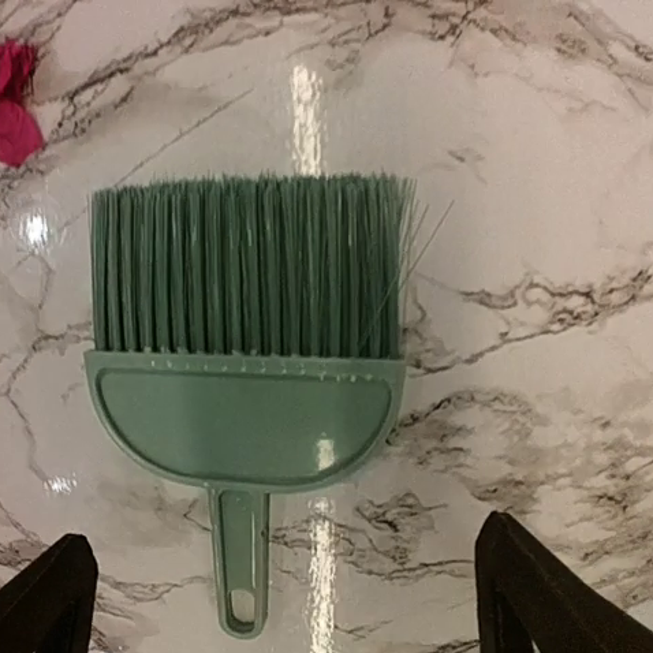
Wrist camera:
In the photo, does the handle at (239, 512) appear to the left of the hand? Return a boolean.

true

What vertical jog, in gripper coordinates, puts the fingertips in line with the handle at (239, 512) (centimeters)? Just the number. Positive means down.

6.0

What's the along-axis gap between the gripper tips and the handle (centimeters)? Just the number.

6.7

